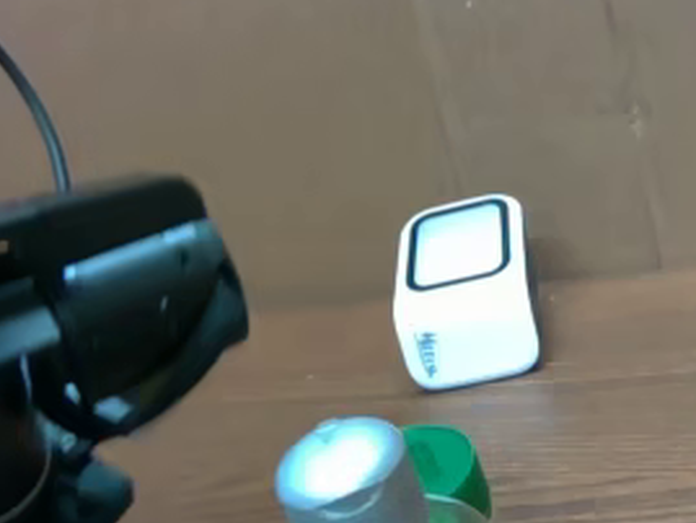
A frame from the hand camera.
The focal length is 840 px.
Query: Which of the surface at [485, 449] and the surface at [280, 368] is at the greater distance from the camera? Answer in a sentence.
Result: That's the surface at [280, 368].
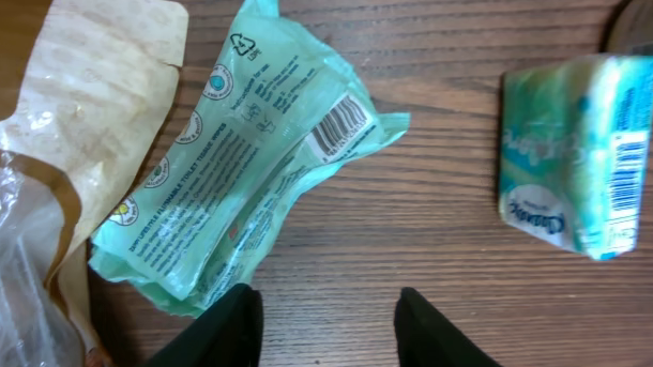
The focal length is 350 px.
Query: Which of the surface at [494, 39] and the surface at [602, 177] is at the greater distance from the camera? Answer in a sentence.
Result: That's the surface at [494, 39].
